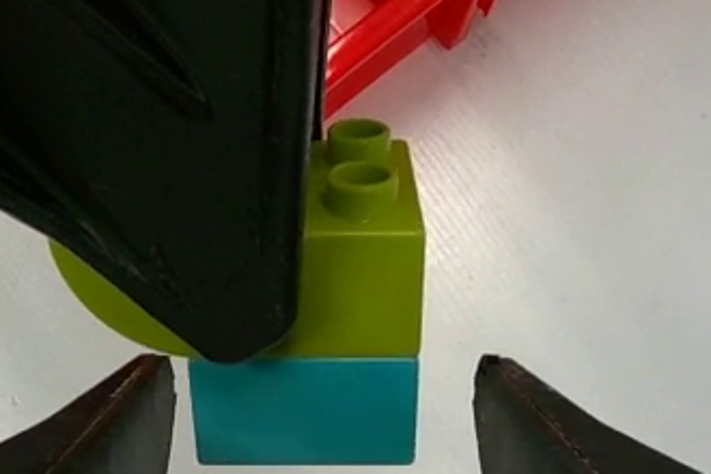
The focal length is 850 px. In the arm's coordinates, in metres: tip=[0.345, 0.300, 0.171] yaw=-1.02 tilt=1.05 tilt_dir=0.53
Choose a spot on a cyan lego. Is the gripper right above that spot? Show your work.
Cyan lego: pixel (315, 410)
Spot straight below the gripper: (320, 373)
Gap right in the image ≈ -0.001 m
Gap up in the image ≈ -0.008 m
Image right, in the arm's axes = (cos(yaw), sin(yaw)) = (cos(-1.02), sin(-1.02)) = (0.523, -0.852)
Image up, in the arm's axes = (-sin(yaw), cos(yaw)) = (0.852, 0.523)
Move = gap right × image right + gap up × image up = -0.001 × (0.523, -0.852) + (-0.008) × (0.852, 0.523) = (-0.007, -0.003) m
Target = tip + move = (0.345, 0.300) + (-0.007, -0.003) = (0.338, 0.297) m
Length of the move = √((-0.007)² + (-0.003)²) = 0.008 m
Lined up (within 0.02 m)? 0.008 < 0.02, so yes
